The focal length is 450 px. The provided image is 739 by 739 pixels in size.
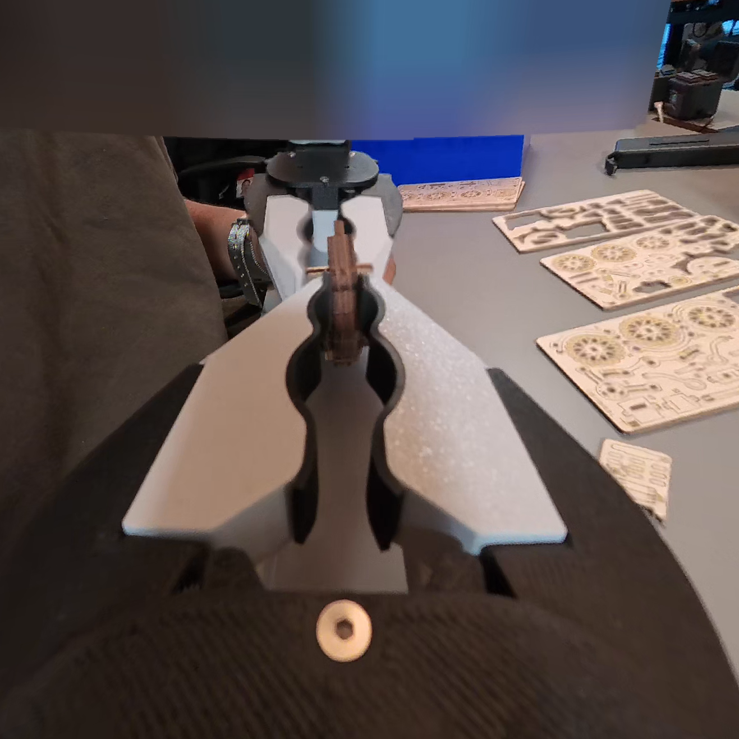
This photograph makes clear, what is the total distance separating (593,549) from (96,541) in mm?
68

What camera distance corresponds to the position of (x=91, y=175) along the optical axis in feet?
0.739

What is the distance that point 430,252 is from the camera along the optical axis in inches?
18.00

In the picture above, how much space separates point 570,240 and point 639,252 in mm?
58

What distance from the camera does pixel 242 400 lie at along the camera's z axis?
8.6 cm

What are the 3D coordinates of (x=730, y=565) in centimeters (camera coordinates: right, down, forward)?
(14.2, 7.5, 19.7)

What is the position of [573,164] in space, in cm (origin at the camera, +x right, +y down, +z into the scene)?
(27.4, -28.1, 59.4)

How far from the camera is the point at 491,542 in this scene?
67mm

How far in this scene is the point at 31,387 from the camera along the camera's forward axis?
0.673ft

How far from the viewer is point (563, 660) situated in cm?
5.3

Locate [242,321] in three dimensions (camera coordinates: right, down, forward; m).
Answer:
(-0.115, -0.046, 0.397)

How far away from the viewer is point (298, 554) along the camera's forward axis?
0.227 m

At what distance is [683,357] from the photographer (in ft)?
0.934

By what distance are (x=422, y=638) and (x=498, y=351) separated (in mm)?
282

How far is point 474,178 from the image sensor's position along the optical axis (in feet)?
1.929
